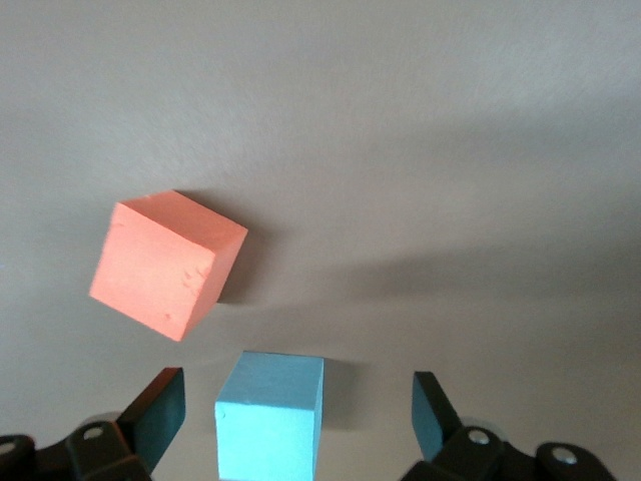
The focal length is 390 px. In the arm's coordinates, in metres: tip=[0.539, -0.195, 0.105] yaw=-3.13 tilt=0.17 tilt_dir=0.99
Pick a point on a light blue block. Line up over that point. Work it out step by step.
Light blue block: pixel (271, 415)
Going straight down, the gripper lands at: (323, 297)
Error right in the picture ~ -0.028 m
Error up in the picture ~ -0.055 m
Picture right, in the arm's axes = (cos(yaw), sin(yaw)) = (cos(-3.13), sin(-3.13)) = (-1.000, -0.012)
Picture up, in the arm's axes = (-sin(yaw), cos(yaw)) = (0.012, -1.000)
Move = error right * picture right + error up * picture up = -0.028 * (-1.000, -0.012) + (-0.055) * (0.012, -1.000) = (0.027, 0.055) m
Target = tip + move = (0.539, -0.195) + (0.027, 0.055) = (0.566, -0.140) m
Length of the move = sqrt(0.027**2 + 0.055**2) = 0.061 m
Already lined up (within 0.02 m)? 0.061 >= 0.02, so no
